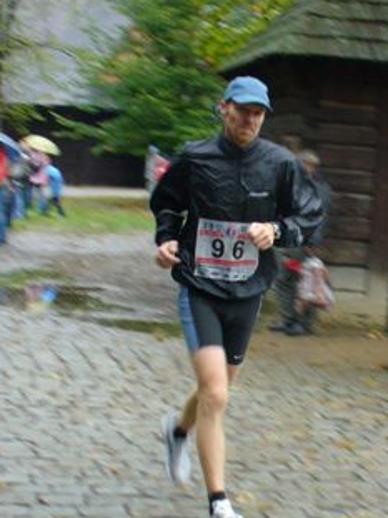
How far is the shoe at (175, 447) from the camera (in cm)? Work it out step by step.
Opposite edges: (171, 417), (183, 486)
Actual size across the view ≈ 28.6 cm
Size in the image = √((183 - 171)² + (486 - 417)²) = 70 px
Focal length ≈ 1370 px
Depth = focal length × actual size / size in the image = 1370 × 28.6 / 70 = 559.7 cm
